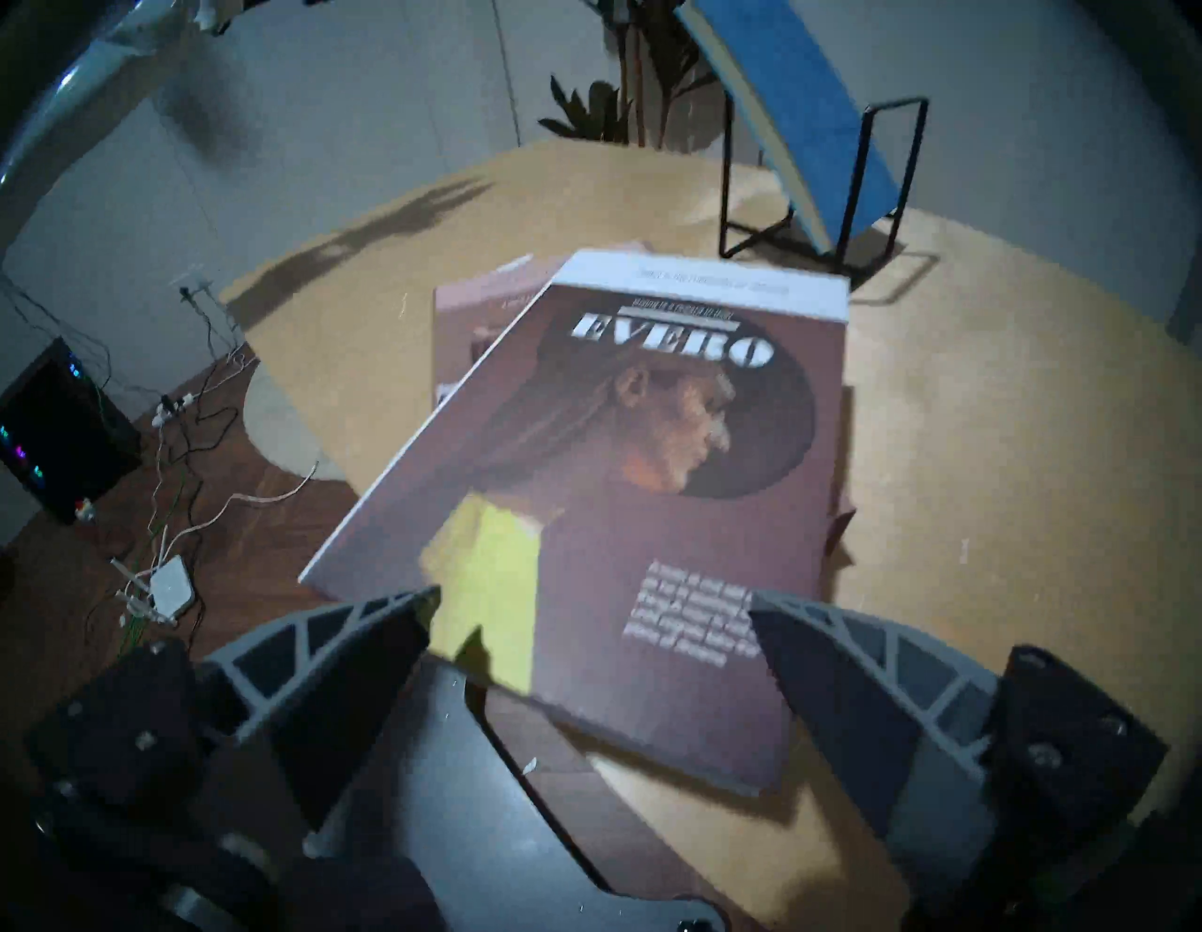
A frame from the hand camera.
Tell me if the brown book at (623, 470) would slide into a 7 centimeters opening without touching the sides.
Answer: Nope
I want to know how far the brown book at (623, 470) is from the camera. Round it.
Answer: In this image, the depth of the brown book at (623, 470) is roughly 0.17 meters.
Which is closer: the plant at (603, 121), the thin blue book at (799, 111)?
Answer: For the plant at (603, 121) versus the thin blue book at (799, 111), closer to the camera is the thin blue book.
